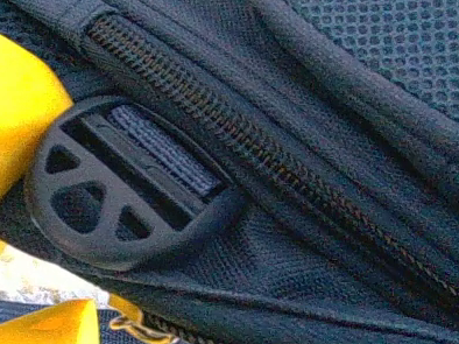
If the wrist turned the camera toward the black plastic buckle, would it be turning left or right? left
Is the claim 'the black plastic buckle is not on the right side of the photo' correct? yes
